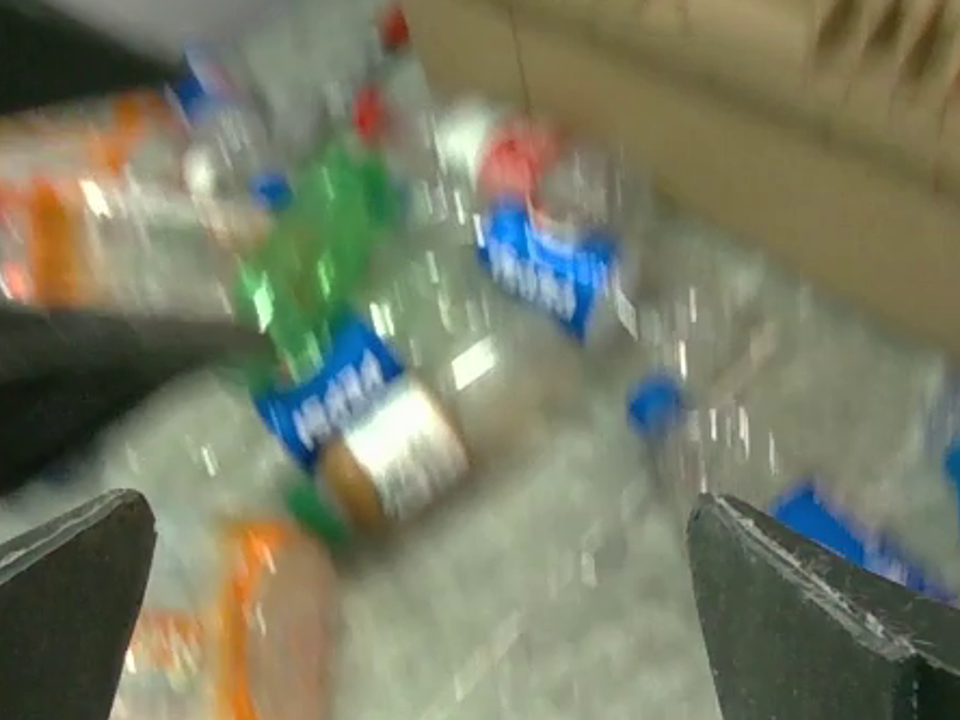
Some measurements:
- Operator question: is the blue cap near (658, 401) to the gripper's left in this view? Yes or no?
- No.
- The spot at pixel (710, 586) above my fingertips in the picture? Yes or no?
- No.
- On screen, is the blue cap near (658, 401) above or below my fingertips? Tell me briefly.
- The blue cap near (658, 401) appears above the fingertips in the photo.
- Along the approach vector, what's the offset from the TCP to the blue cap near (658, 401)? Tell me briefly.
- Approx. 0.215 metres.
